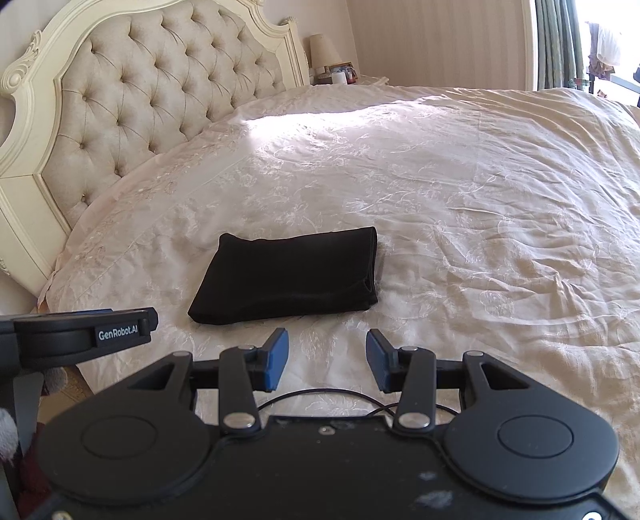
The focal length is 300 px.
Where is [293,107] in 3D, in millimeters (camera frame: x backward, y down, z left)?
(-1069, -620, 152)

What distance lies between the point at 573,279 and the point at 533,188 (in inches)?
10.05

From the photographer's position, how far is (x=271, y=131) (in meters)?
0.93

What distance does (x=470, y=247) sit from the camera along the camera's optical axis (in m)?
0.45

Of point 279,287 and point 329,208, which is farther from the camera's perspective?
point 329,208

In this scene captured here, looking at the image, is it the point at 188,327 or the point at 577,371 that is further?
the point at 188,327

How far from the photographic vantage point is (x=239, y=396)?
6.4cm

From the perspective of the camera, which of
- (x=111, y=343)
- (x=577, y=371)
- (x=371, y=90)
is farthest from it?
(x=371, y=90)

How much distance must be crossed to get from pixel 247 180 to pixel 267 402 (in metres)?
0.60

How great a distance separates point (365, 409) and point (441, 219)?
1.162 ft

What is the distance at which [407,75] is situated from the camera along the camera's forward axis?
6.434 ft

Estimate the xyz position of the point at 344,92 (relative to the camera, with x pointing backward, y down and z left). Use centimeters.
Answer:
(-119.7, -77.1, -6.1)

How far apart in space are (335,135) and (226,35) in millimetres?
778

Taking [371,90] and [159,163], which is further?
[371,90]

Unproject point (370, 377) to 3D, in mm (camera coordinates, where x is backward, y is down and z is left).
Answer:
(-332, 135, -47)

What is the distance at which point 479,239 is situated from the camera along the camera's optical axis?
45.6 cm

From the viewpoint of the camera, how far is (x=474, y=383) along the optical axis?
69 millimetres

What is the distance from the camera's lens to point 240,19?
1022 millimetres

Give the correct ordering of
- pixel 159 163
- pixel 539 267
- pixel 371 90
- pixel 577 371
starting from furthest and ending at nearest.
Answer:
1. pixel 371 90
2. pixel 159 163
3. pixel 539 267
4. pixel 577 371

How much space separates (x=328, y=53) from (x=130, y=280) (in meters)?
1.79

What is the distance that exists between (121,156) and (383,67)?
2.09 metres

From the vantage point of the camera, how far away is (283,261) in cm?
48.1

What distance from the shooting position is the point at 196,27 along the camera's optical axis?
2.789 feet
